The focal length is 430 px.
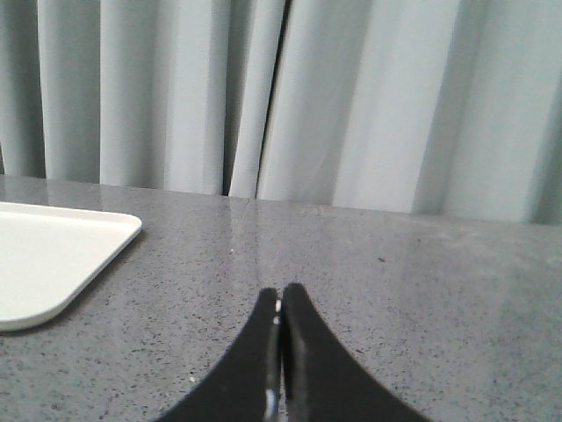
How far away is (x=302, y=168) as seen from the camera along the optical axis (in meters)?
0.654

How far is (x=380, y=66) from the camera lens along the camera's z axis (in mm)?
602

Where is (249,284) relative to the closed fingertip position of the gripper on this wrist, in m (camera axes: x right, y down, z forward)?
(-0.032, 0.044, 0.275)

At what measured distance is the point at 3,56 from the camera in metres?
0.623

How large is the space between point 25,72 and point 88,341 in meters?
0.518

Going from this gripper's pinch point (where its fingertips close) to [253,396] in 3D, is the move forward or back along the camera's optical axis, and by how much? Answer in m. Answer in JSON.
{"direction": "back", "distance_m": 0.050}

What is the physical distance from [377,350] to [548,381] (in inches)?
4.43

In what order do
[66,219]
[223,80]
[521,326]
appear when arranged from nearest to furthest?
[521,326] < [66,219] < [223,80]

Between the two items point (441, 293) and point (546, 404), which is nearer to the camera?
point (546, 404)

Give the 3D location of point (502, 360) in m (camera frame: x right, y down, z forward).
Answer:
(0.156, 0.113, 0.310)

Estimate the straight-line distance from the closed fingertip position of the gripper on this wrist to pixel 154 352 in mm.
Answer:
205

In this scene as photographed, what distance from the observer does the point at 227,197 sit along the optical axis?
66.4 cm

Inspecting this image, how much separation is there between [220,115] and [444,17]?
0.330 metres

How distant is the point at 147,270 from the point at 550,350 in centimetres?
34.2

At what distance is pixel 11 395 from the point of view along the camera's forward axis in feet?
0.805

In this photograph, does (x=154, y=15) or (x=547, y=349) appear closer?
(x=547, y=349)

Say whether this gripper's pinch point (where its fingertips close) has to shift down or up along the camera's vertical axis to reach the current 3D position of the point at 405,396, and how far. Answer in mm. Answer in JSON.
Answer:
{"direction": "down", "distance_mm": 88}

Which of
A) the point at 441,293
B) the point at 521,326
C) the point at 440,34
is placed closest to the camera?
the point at 521,326

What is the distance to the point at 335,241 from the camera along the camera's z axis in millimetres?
514

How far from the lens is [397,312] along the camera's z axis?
364 millimetres

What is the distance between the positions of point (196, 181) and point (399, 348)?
1.434ft

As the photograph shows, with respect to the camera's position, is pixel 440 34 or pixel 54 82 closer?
pixel 440 34

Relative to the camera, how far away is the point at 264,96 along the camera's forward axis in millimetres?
609

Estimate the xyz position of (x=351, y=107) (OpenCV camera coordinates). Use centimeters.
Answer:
(9.9, -13.8, 63.3)

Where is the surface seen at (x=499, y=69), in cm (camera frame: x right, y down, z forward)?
(29.9, -18.4, 60.3)

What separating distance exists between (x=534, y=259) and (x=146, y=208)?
486 millimetres

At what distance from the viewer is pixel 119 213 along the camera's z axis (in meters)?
0.556
